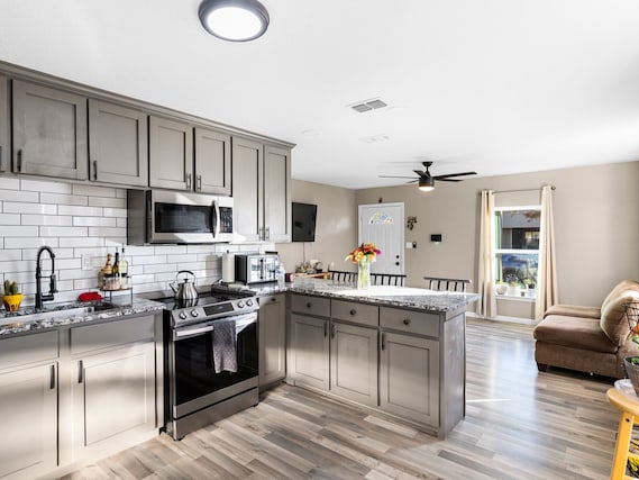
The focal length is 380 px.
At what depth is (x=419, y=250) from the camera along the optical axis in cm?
749

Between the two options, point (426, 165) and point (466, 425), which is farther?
point (426, 165)

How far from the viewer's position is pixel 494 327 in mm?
6108

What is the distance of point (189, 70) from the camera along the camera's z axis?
237cm

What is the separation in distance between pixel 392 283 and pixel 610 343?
3.21 m

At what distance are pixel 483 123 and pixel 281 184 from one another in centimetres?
207

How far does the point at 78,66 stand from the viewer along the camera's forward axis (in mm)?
2280

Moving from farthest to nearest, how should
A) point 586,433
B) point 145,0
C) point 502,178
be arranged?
point 502,178
point 586,433
point 145,0

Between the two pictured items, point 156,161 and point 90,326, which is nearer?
point 90,326

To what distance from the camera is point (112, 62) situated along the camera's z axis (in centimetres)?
224

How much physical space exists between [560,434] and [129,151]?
152 inches

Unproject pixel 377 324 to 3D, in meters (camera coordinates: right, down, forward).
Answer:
(0.46, 0.67, 3.02)

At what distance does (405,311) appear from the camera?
2871 mm

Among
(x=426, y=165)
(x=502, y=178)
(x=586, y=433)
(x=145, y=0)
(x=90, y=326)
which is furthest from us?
(x=502, y=178)

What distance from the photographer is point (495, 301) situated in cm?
658

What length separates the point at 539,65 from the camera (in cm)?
239

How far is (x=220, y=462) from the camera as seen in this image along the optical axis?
7.97 feet

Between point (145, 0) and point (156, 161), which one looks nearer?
point (145, 0)

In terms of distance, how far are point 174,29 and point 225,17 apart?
1.14ft

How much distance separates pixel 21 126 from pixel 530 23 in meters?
2.97

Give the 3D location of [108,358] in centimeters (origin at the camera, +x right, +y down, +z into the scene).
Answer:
(-138, 77, 241)

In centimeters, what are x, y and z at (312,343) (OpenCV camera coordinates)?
(-7, 95, 348)

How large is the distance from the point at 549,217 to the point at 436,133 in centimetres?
328
